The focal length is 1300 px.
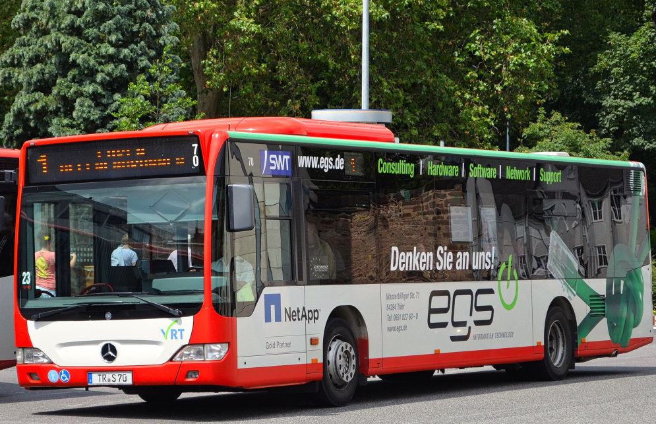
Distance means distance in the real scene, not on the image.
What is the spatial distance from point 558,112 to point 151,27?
675 inches

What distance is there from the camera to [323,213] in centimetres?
1394

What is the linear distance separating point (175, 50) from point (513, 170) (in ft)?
74.7

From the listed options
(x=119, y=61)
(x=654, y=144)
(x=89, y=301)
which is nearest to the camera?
(x=89, y=301)

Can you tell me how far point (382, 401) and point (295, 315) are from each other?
2.12m

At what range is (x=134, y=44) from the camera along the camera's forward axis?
33639 millimetres

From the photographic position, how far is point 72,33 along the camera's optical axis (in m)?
34.2

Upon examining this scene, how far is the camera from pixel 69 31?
34.1 m

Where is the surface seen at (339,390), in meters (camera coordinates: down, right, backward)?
(1.93, 0.13, -14.10)

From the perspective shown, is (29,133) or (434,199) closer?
(434,199)

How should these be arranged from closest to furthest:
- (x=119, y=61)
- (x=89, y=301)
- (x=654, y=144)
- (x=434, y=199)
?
1. (x=89, y=301)
2. (x=434, y=199)
3. (x=119, y=61)
4. (x=654, y=144)

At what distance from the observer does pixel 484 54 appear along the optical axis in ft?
119

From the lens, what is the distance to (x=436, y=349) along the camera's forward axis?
15528 millimetres

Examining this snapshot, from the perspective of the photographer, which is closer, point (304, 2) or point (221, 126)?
point (221, 126)

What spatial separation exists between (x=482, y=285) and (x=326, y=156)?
10.7ft

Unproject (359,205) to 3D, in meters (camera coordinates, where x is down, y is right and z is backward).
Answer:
(-0.07, 0.35, -14.47)

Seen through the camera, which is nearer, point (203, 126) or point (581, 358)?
point (203, 126)

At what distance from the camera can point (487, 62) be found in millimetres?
36939

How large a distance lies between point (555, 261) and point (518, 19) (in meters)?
20.4

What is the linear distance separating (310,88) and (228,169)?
24.1 m

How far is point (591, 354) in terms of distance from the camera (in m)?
18.4

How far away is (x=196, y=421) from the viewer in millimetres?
12966

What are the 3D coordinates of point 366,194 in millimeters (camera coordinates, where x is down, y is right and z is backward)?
(-196, 436, -14600)
